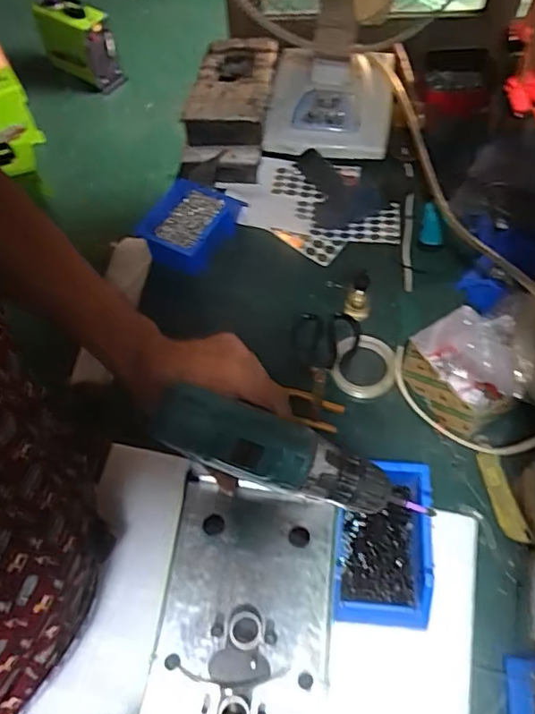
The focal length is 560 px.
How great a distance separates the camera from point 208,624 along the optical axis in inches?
18.00

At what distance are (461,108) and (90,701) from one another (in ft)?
3.695

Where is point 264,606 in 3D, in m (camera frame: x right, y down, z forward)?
(-0.003, 0.208, 0.467)

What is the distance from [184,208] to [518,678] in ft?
2.648

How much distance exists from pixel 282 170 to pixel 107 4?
158.5 centimetres

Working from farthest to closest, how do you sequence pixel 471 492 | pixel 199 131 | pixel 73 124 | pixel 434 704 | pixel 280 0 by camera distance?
pixel 73 124 → pixel 199 131 → pixel 280 0 → pixel 471 492 → pixel 434 704

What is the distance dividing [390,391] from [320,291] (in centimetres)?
20.8

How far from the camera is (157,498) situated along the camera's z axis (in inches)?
28.88

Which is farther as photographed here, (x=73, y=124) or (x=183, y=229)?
(x=73, y=124)

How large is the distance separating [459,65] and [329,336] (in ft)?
2.194

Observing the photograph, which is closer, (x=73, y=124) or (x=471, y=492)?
(x=471, y=492)

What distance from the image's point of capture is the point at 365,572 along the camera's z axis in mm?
684

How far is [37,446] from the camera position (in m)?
0.360

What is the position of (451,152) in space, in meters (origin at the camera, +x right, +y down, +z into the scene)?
(0.319, -0.355, 0.967)

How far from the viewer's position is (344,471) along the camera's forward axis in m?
0.413

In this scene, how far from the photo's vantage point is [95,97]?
198.0 cm

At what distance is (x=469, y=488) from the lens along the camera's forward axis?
75.9 cm

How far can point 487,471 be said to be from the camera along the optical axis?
0.751 meters

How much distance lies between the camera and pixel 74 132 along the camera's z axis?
196.5 cm

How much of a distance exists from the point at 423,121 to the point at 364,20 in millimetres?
237

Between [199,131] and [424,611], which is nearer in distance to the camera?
[424,611]

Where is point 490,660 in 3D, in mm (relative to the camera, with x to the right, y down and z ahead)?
(259, 353, 653)

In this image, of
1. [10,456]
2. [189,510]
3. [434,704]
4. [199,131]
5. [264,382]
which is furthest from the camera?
[199,131]
